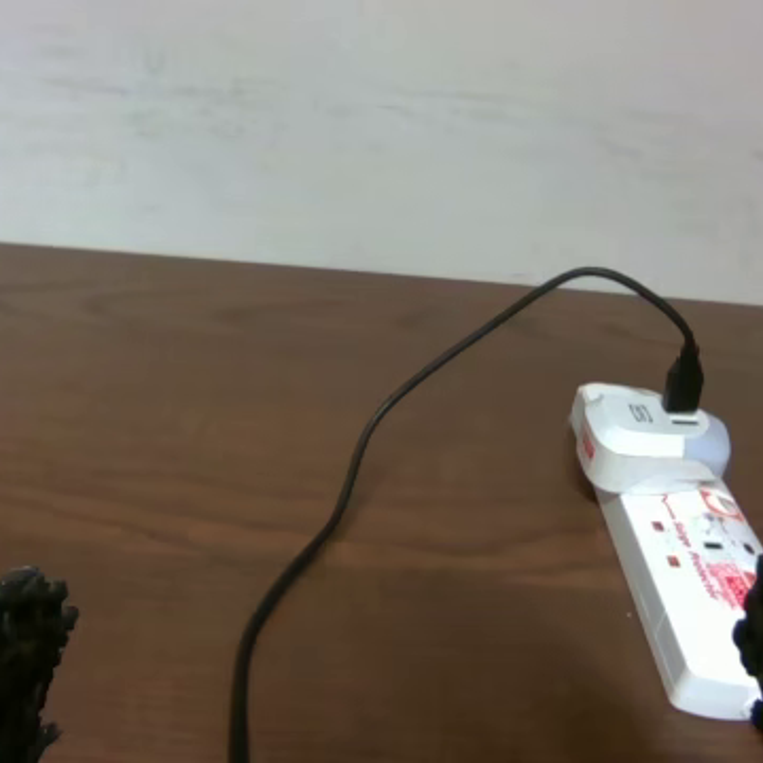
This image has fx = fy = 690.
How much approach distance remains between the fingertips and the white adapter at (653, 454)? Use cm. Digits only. 20.9
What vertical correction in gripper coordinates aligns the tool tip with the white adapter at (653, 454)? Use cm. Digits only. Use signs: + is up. -9.6
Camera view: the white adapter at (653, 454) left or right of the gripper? right
